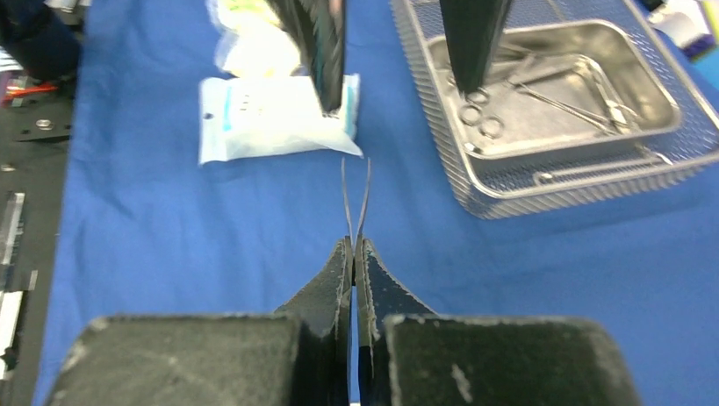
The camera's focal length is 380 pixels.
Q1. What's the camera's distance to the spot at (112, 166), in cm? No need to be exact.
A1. around 38 cm

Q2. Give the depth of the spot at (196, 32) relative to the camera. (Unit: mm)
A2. around 461 mm

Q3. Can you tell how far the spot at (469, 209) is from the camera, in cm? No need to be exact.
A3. around 35 cm

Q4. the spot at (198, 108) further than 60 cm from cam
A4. nope

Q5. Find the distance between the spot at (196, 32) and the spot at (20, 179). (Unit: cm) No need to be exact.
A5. around 25 cm

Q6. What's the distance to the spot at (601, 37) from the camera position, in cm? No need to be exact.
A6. around 44 cm

